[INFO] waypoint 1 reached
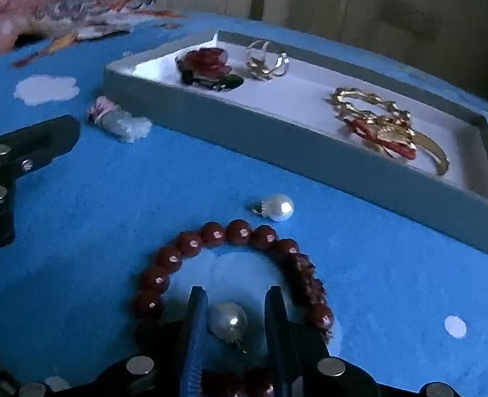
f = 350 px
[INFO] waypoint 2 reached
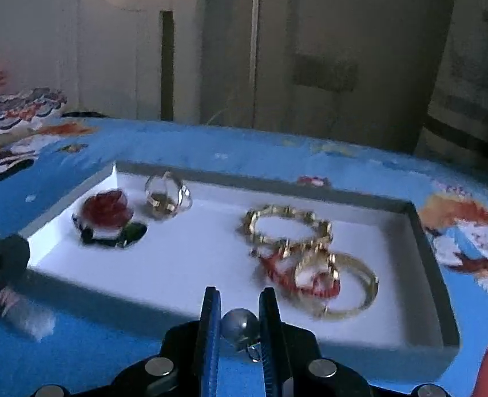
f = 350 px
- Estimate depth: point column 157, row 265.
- 25.1 cm.
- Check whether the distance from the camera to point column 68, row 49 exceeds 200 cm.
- No.
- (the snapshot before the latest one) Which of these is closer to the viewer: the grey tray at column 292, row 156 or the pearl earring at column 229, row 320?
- The pearl earring.
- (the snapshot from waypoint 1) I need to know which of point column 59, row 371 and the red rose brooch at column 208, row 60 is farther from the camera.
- The red rose brooch at column 208, row 60.
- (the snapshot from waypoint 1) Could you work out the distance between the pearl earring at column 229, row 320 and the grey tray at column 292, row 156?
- 11.4 cm.
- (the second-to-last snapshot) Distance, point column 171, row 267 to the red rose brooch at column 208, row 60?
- 22.3 cm.
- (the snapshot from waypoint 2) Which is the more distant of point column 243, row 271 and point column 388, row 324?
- Point column 243, row 271.
